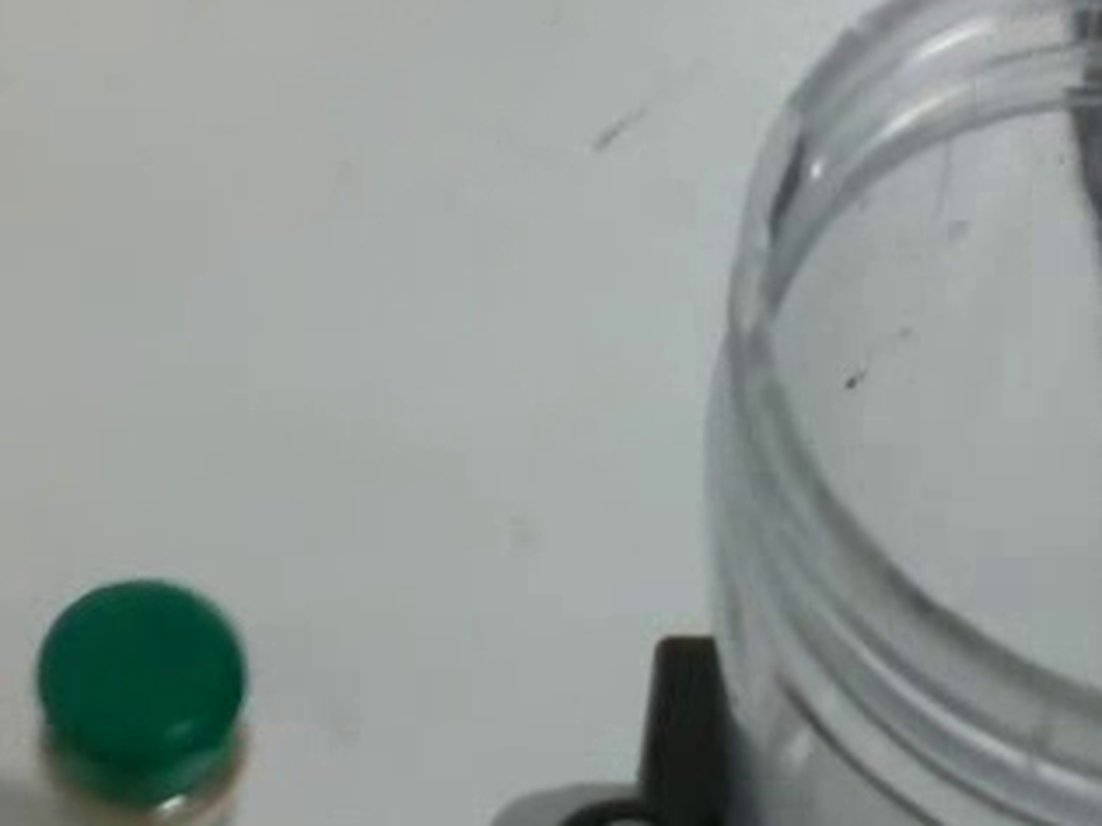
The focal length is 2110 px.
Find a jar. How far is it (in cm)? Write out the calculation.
Position in the image: (141, 673)
Edges: (50, 775), (236, 775)
Span in the image = 236 - 50 = 186 px
True span: about 3.3 cm
Depth = focal length * true span / span in the image = 2110 * 3.3 / 186 = 37.4 cm
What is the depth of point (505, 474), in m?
0.544
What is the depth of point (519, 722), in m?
0.503
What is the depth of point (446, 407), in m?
0.553
